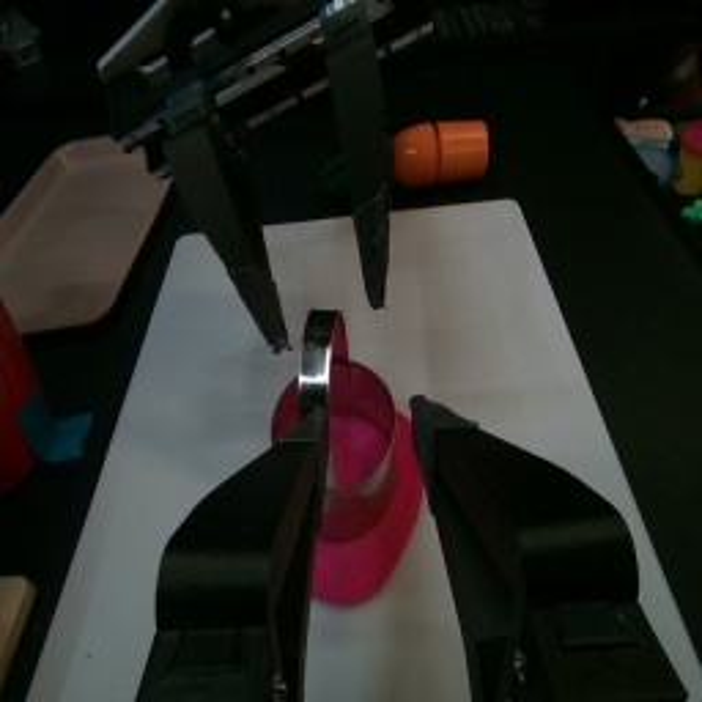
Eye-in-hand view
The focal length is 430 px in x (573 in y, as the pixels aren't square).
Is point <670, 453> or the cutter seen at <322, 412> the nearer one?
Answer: The cutter seen at <322, 412>.
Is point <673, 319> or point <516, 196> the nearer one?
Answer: Point <673, 319>.
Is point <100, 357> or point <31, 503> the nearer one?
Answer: Point <31, 503>.
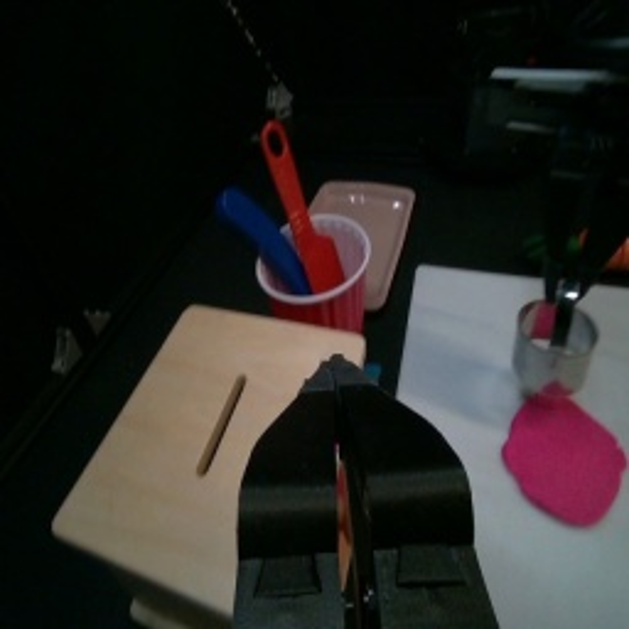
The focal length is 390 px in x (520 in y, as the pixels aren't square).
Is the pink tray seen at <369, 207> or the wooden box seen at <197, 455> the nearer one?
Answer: The wooden box.
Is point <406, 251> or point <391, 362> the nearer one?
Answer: Point <391, 362>.
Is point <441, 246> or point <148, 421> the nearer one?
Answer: Point <148, 421>.
